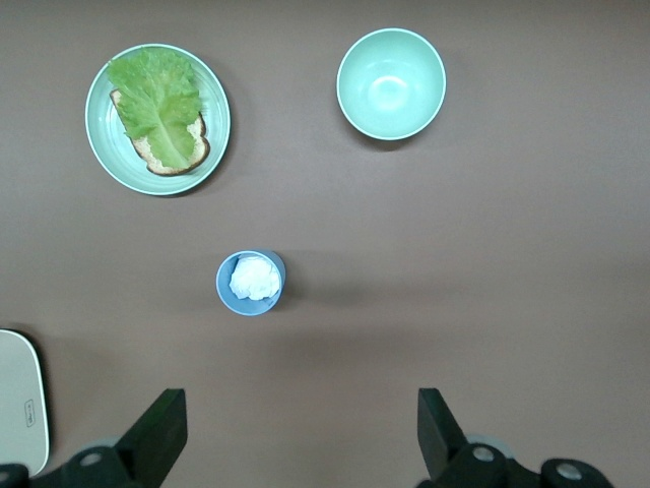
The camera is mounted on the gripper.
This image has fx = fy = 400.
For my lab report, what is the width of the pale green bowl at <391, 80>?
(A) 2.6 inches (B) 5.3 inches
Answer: B
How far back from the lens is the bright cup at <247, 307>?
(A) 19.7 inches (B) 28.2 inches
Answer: A
